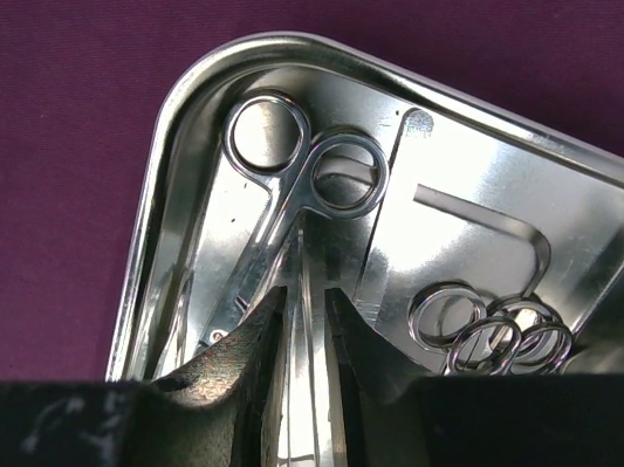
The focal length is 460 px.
Input: Sideways, where's the cloth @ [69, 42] compared to the fingertips in cm?
Output: left: 6.7
Input: Does the TCP fall short of the cloth after 2 centimetres along its heading? Answer yes or no.
Output: yes
